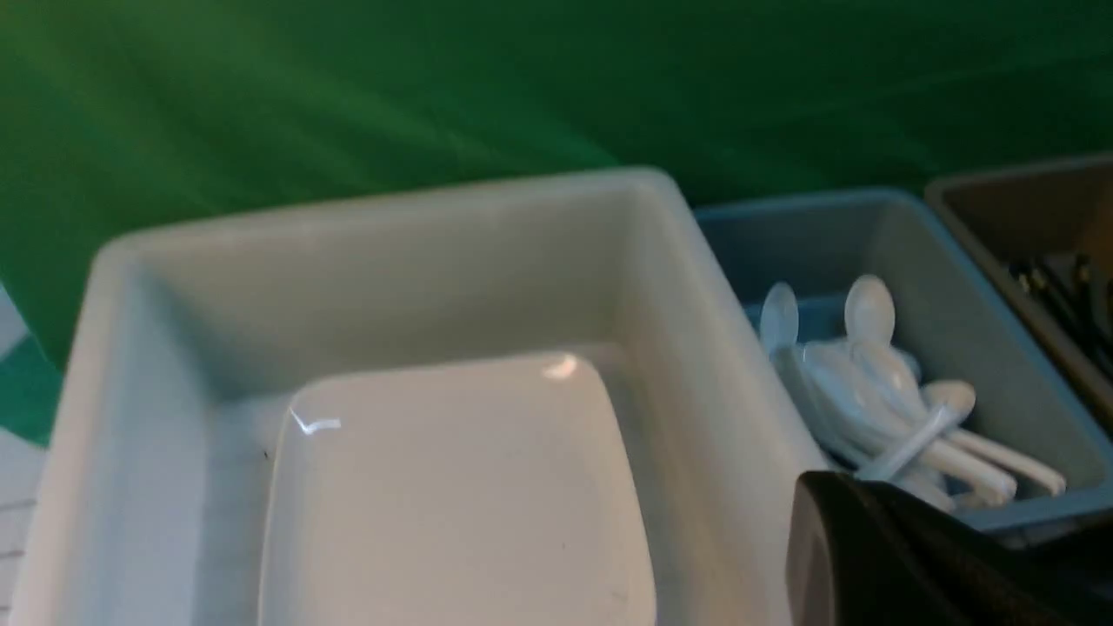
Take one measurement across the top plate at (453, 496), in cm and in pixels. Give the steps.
Actual size ≈ 24.4 cm
Edges: (271, 488), (635, 488)
Size in pixels = 635 - 271 = 364 px
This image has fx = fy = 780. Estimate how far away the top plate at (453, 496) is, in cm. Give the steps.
Distance from the camera = focal length × actual size / size in pixels = 780 × 24.4 / 364 = 52.3 cm
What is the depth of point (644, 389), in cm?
62.5
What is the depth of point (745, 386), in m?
0.459
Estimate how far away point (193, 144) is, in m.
0.507
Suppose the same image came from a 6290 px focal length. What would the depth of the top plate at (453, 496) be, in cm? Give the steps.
Distance from the camera = focal length × actual size / size in pixels = 6290 × 24.4 / 364 = 421.6 cm
